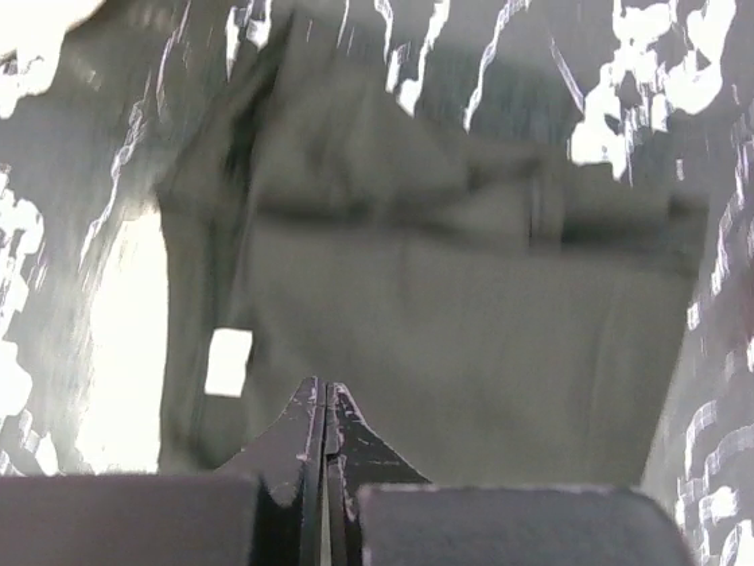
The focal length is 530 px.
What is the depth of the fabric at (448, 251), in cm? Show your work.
True size ≈ 26.2 cm
Endpoints: (165, 239), (698, 262)
Apparent size = √((698 − 165)² + (262 − 239)²) = 533 px
Depth = focal length × true size / apparent size = 530 × 26.2 / 533 = 26.1 cm
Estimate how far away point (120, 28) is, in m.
0.215
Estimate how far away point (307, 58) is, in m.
0.224
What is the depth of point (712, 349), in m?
0.279
